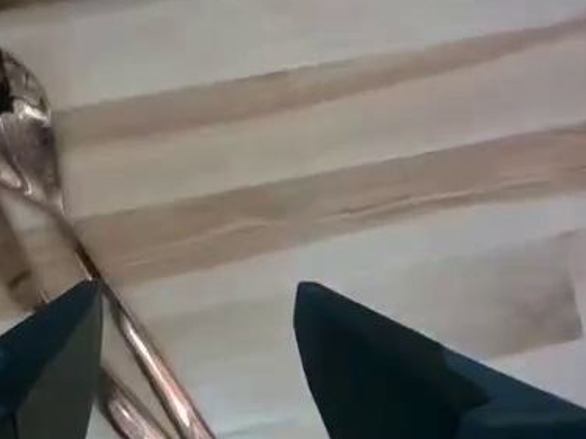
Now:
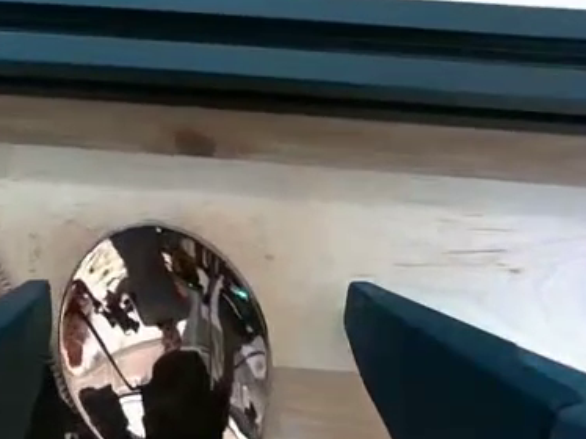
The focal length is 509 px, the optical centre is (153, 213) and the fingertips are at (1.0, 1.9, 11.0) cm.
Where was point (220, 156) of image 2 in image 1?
[6, 8]
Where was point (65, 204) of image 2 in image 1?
out of view
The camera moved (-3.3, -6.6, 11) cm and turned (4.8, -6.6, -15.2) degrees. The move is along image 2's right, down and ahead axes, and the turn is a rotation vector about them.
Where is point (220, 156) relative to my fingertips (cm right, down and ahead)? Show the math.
Match in image 1: (6, 8)
Lens distortion: small
Corrected for the turn = (6, 8) rotated by (-4.8, 6.6, 15.2) degrees = (121, 37)
Shift in y = 37 - 156 = -119 px
Pixels from centre = 37 - 213 = -176 px
Depth = (focal length * move down - pixels from centre * move ahead) / shift = (509 * (-6.6) - (-176) * 11) / (-119) = (-3359.4 - (-1936)) / (-119) = -1423.4 / (-119) = 12.0 cm
Right of the camera = (x - centre x) * depth / focal length = (220 - 153) * 12.0 / 509 = 1.6 cm
Down from the camera = (y - centre y) * depth / focal length = (156 - 213) * 12.0 / 509 = -1.3 cm
Offset = (right, down, depth) - fingertips = (1.6, -1.3, 12.0) - (1.0, 1.9, 11.0) = (0.6, -3.2, 1.0) cm
Is that point where the fingertips would close? no
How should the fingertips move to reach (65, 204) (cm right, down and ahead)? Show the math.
Match in image 1: out of view, so can't triangulate
Estimated depth ≈ 12.0 cm
Right of the camera = (x - centre x) * depth / focal length = (65 - 153) * 12.0 / 509 = -2.1 cm
Down from the camera = (y - centre y) * depth / focal length = (204 - 213) * 12.0 / 509 = -0.2 cm
Offset = (right, down, depth) - fingertips = (-2.1, -0.2, 12.0) - (1.0, 1.9, 11.0) = (-3.1, -2.1, 1.0) cm
Is that point where the fingertips would close? no
